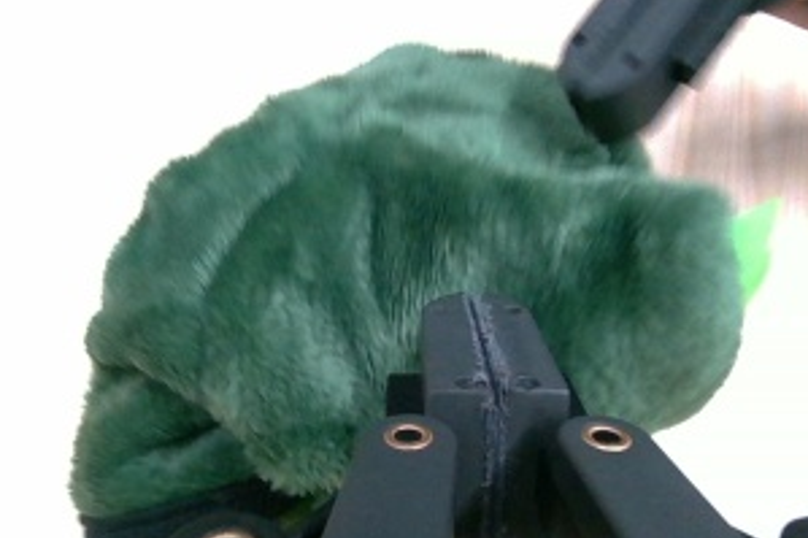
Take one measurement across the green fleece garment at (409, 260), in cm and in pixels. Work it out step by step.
Actual span ≈ 13.2 cm
Opposite edges: (93, 322), (725, 200)
Span in pixels = sqrt((725 - 93)^2 + (322 - 200)^2) = 644 px
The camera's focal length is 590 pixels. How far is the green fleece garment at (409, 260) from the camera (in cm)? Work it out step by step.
Distance = focal length * actual span / span in pixels = 590 * 13.2 / 644 = 12.1 cm
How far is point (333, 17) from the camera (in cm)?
28.3
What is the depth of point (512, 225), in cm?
11.9
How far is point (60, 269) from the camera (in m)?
0.187
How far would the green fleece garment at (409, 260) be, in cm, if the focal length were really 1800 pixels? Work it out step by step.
Distance = focal length * actual span / span in pixels = 1800 * 13.2 / 644 = 36.9 cm
